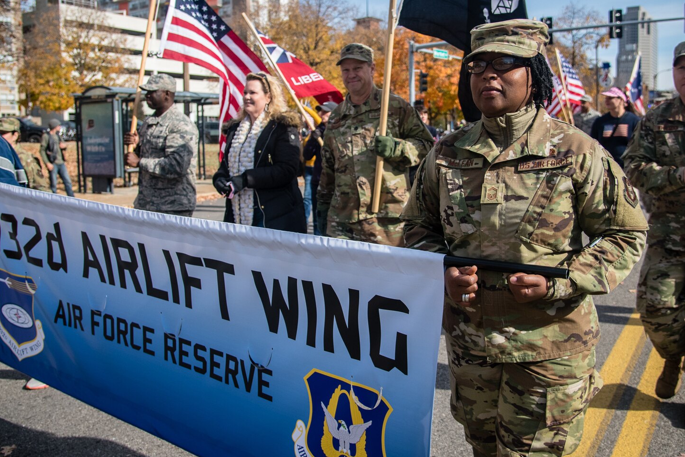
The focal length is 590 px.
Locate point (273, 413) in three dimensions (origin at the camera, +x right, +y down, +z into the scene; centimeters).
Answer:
(-28, 75, 246)

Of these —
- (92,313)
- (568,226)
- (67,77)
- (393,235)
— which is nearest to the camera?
(568,226)

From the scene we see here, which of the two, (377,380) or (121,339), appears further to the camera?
(121,339)

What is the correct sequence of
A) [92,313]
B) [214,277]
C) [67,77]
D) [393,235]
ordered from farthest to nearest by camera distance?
[67,77] > [393,235] > [92,313] > [214,277]

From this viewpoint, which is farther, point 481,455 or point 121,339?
point 121,339

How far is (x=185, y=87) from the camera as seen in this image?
1912cm

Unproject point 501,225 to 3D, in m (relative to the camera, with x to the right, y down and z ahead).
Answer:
(0.57, -0.01, 2.09)

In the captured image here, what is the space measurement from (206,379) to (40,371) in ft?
4.54

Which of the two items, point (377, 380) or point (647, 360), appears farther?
point (647, 360)

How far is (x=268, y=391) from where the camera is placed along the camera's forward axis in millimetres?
2457

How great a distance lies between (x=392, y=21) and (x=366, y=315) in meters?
2.19

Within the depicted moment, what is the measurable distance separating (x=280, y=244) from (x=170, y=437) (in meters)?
1.21

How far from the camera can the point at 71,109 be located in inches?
2621

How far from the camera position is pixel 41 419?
377cm

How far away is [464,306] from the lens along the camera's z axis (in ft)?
7.05

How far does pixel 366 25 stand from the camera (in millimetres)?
65619

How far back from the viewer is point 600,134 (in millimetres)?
7638

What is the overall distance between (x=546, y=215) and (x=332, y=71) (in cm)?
3494

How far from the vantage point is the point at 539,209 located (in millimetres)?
2066

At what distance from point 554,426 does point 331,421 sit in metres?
0.81

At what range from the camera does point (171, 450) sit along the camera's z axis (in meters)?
3.37

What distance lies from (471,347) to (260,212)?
2523mm

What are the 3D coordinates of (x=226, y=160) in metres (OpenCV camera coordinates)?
(-0.92, -0.54, 4.67)
